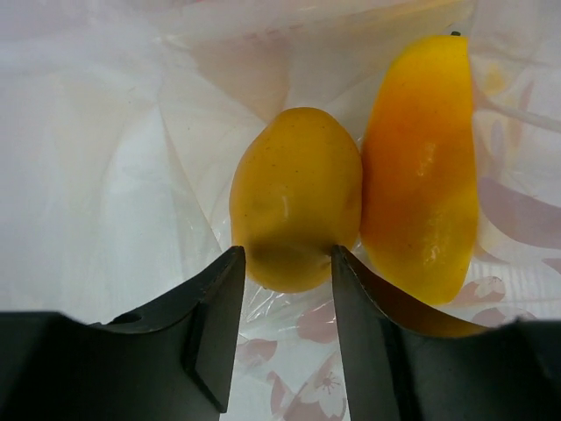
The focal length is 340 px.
1. Can you estimate how long the yellow fruit is? (Unit: m) A rough figure will do.
0.08 meters
2. the yellow fruit how wide
(Unit: m) A rough figure will do.
0.06 meters
3. Determine whether the yellow fruit or the zip-top bag is closer to the camera.
the yellow fruit
